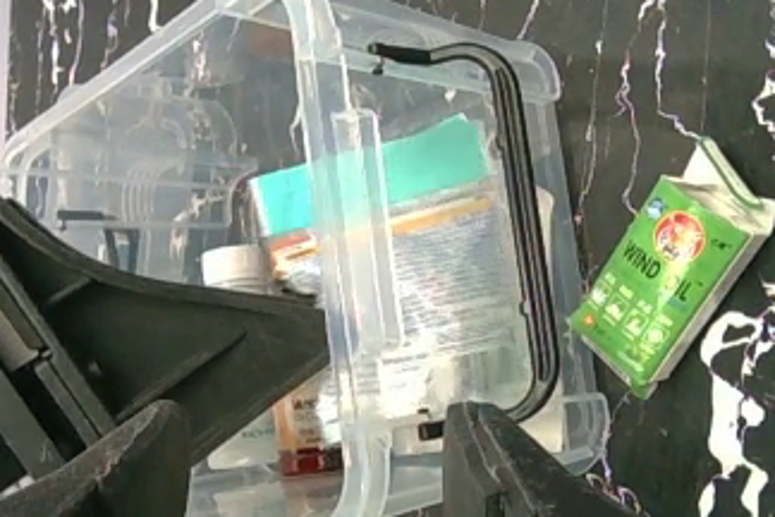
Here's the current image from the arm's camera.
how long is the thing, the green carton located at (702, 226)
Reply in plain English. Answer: The actual length of the green carton located at (702, 226) is close to 69 millimetres.
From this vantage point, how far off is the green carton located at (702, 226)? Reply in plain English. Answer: The depth of the green carton located at (702, 226) is 272 millimetres.
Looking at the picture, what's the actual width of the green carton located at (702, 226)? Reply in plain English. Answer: A grasp on the green carton located at (702, 226) requires a jaw opening of about 33 millimetres.
